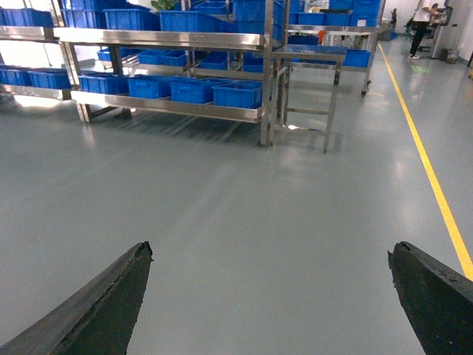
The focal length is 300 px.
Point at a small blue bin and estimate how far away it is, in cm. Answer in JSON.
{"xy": [239, 94], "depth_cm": 234.3}
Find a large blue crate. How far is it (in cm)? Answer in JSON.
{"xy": [99, 83], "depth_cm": 269.6}
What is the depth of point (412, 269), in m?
0.089
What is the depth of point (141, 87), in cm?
265.7
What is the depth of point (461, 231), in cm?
163.3
